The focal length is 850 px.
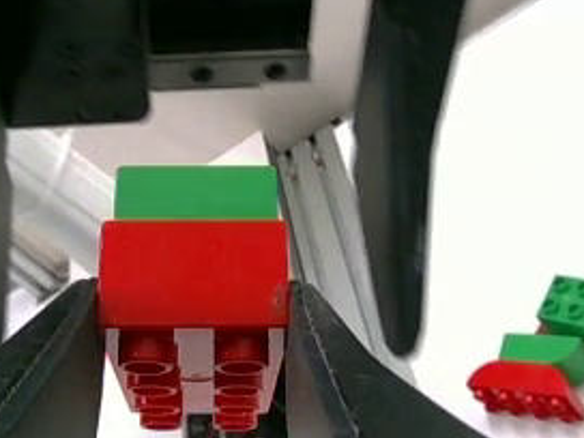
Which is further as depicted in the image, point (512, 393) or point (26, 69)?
point (512, 393)

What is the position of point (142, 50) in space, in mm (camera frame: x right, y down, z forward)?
(-37, -42, 207)

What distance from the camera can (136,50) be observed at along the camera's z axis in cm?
20.7

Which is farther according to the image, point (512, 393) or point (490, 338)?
point (490, 338)

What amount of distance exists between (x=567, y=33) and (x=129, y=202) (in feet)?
2.123

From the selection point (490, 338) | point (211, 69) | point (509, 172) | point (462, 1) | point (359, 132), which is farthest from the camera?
point (509, 172)

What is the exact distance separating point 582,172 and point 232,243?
0.528 m

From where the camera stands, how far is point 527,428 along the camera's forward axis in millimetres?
524

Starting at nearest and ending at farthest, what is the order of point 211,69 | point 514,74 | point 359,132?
point 359,132, point 211,69, point 514,74

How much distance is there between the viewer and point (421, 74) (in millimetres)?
174

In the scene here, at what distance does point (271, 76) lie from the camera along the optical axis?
0.229 meters

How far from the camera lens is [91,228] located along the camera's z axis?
1.791ft

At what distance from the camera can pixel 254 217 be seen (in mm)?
149

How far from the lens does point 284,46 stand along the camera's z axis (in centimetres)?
22.6

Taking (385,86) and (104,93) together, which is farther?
(104,93)

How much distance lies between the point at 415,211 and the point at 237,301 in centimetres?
5.3

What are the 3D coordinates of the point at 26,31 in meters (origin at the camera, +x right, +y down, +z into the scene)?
(-0.064, -0.045, 0.198)

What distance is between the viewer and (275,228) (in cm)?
14.5

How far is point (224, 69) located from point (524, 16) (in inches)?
24.04

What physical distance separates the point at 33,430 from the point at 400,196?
103 millimetres

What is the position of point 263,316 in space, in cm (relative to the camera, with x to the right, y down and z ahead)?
(-0.5, 1.6, 13.8)

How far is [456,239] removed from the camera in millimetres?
654

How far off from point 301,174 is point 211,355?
2.265 feet
